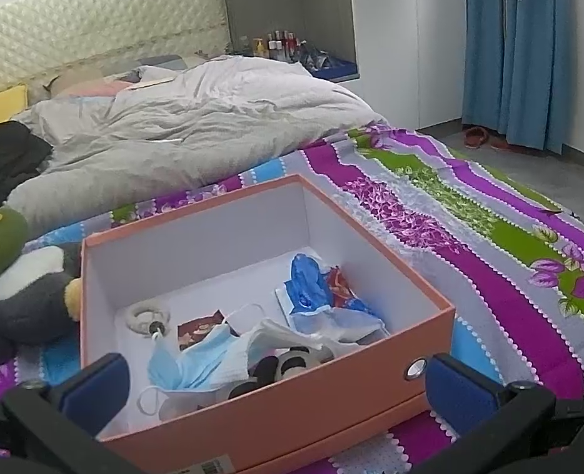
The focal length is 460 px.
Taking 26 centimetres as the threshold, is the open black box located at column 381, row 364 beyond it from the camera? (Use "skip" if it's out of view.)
skip

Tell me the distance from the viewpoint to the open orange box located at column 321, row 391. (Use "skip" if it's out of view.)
33.9 centimetres.

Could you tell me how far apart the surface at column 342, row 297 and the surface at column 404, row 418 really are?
17.9 centimetres.

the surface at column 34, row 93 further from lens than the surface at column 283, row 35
Nope.

